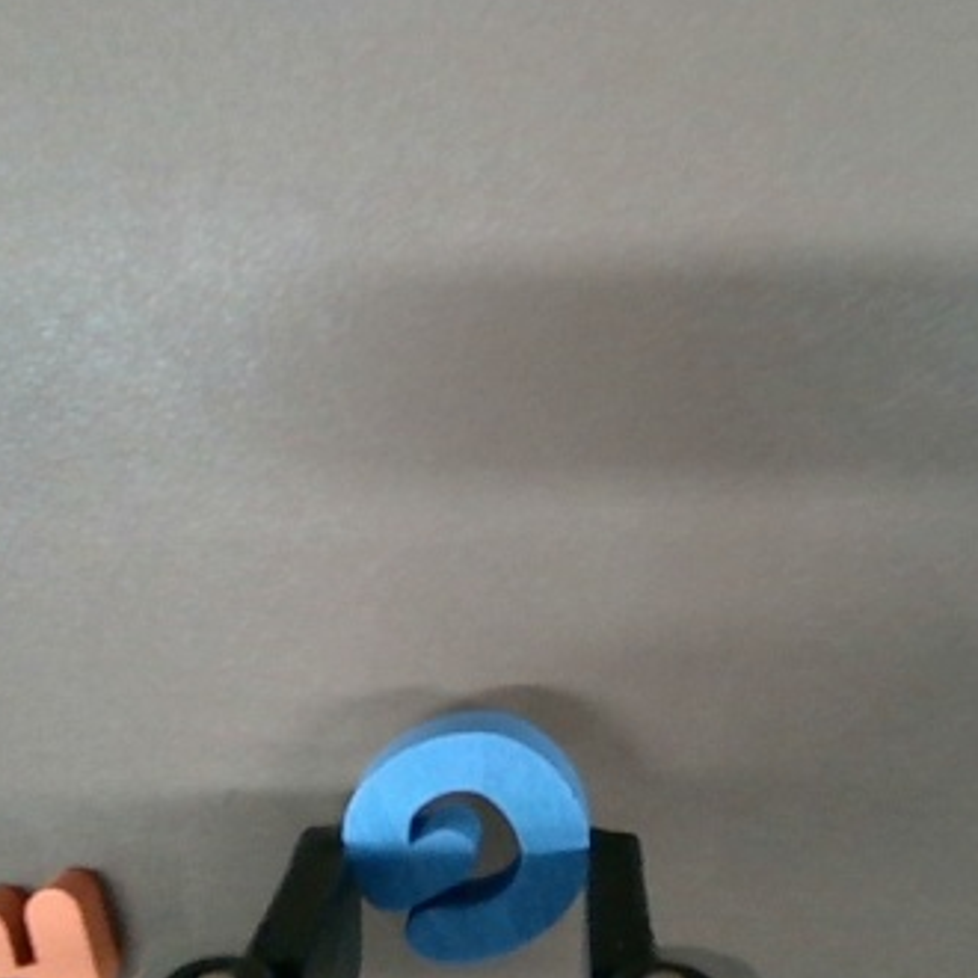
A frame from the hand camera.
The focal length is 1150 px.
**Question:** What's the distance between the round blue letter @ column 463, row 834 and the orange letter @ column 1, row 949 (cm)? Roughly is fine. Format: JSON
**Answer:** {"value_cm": 7}

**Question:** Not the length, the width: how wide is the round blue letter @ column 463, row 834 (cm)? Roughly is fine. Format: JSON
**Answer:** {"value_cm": 3}

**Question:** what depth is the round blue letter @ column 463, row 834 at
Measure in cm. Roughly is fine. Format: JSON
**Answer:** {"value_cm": 15}

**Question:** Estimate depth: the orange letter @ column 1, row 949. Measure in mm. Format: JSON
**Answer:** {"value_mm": 164}

